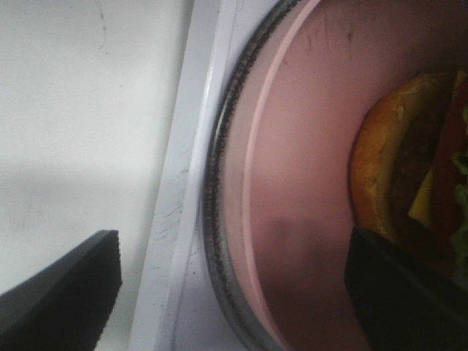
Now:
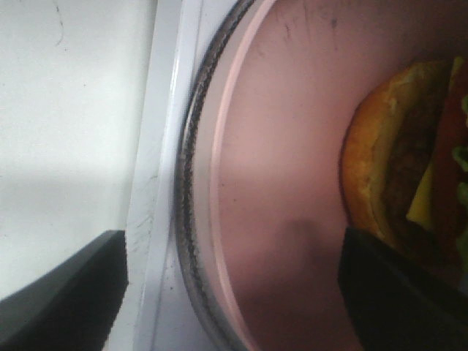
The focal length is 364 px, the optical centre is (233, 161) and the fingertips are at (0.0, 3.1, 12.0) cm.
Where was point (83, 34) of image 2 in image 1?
[123, 39]
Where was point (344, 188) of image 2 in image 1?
[352, 188]
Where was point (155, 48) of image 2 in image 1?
[189, 53]
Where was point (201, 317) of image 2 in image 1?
[221, 299]
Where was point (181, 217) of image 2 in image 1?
[208, 208]
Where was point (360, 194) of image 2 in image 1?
[366, 193]
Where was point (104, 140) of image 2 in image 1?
[136, 137]
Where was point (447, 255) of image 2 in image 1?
[442, 249]
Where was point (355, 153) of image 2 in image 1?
[363, 156]
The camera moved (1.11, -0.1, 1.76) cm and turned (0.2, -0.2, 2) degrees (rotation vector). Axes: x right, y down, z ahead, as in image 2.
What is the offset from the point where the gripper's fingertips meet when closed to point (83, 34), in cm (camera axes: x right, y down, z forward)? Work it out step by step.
Same point in image 1: (123, 39)
Lens distortion: small
With the camera's turn undone = (123, 39) rotated by (-0.2, 0.2, -2) degrees = (120, 44)
Disparity in x = 120 - 83 = 37 px
Pixels from centre = 120 - 233 = -113 px
Depth = (focal length · move right - pixels from centre · move ahead) / disparity = (364 · 1.11 - (-113) · 1.76) / 37 = (404.04 - (-198.88)) / 37 = 602.92 / 37 = 16.3 cm
Right of the camera = (x - centre x) · depth / focal length = (83 - 233) · 16.3 / 364 = -6.7 cm
Down from the camera = (y - centre y) · depth / focal length = (34 - 161) · 16.3 / 364 = -5.7 cm
From the fingertips = (right, down, depth) - fingertips = (-6.7, -5.7, 16.3) - (0.0, 3.1, 12.0) = (-6.7, -8.8, 4.3) cm
Between the fingers? no
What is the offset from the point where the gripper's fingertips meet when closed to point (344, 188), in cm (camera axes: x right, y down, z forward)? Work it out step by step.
Same point in image 1: (352, 188)
Lens distortion: small
With the camera's turn undone = (352, 188) rotated by (-0.2, 0.2, -2) degrees = (354, 185)
Disparity in x = 354 - 344 = 10 px
Pixels from centre = 354 - 233 = 121 px
Depth = (focal length · move right - pixels from centre · move ahead) / disparity = (364 · 1.11 - 121 · 1.76) / 10 = (404.04 - 212.96) / 10 = 191.08 / 10 = 19.1 cm
Right of the camera = (x - centre x) · depth / focal length = (344 - 233) · 19.1 / 364 = 5.8 cm
Down from the camera = (y - centre y) · depth / focal length = (188 - 161) · 19.1 / 364 = 1.4 cm
From the fingertips = (right, down, depth) - fingertips = (5.8, 1.4, 19.1) - (0.0, 3.1, 12.0) = (5.8, -1.7, 7.1) cm
Between the fingers? no
